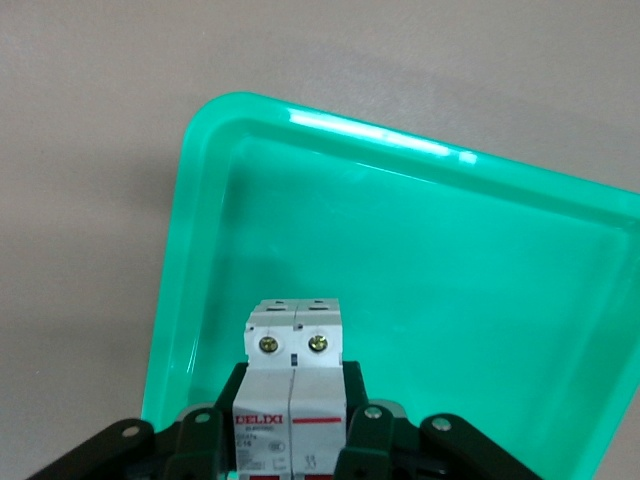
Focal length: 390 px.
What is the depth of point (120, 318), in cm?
27.8
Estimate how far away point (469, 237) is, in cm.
26.5
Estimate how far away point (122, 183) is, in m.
0.255
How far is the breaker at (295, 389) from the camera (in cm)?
13.4
